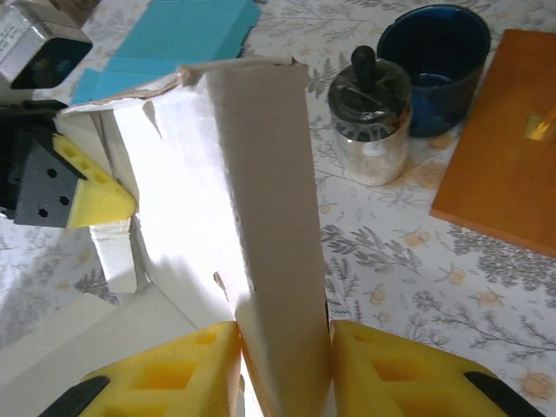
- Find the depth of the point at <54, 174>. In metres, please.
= 0.201
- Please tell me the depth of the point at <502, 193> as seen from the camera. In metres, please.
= 0.288
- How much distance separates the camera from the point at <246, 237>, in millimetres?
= 66
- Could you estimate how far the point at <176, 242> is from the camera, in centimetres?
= 19.6
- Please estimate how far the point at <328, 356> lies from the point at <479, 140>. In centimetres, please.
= 29.9
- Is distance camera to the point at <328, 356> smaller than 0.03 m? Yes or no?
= No.
